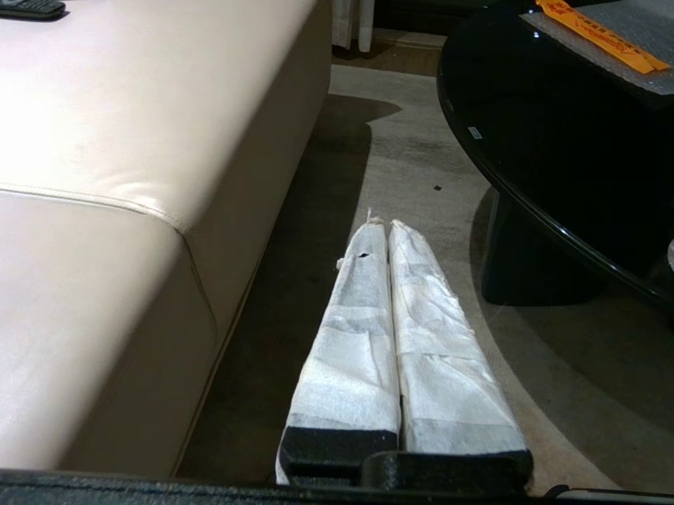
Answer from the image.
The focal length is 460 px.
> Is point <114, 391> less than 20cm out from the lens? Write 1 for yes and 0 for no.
0
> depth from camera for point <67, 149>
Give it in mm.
approximately 512mm
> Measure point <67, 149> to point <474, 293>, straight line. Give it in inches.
approximately 29.1in
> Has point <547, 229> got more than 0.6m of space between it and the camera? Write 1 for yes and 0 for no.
0
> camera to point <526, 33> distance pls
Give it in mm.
approximately 759mm
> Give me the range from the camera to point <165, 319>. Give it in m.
approximately 0.437m
